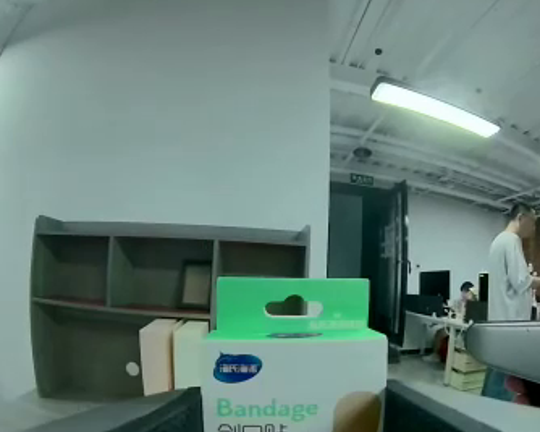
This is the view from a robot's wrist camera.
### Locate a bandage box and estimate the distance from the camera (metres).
(295, 419), 0.06 meters

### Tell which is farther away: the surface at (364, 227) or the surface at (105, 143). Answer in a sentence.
Between the surface at (364, 227) and the surface at (105, 143), the more distant from the lens is the surface at (364, 227).

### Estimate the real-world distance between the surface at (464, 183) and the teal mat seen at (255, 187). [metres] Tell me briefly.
I can't see the teal mat here.

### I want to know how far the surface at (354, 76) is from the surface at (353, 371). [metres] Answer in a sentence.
As the crow flies, the surface at (354, 76) to the surface at (353, 371) is 2.24 meters.

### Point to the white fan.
I don't see any white fan in this image.

